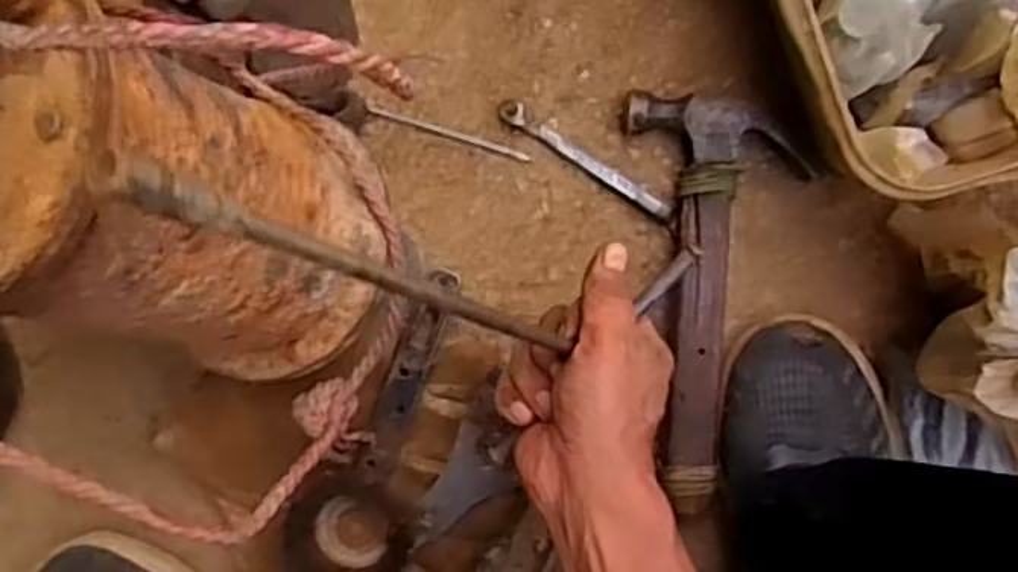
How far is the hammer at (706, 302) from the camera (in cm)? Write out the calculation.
Opposite edges: (649, 93), (693, 514)
True size parallel to the image plane ~ 25.3 cm
Size in pixels = sqrt((693 - 649)**2 + (514 - 93)**2) = 423 px
Focal length ~ 960 px
Depth = focal length * true size / size in pixels = 960 * 25.3 / 423 = 57.4 cm
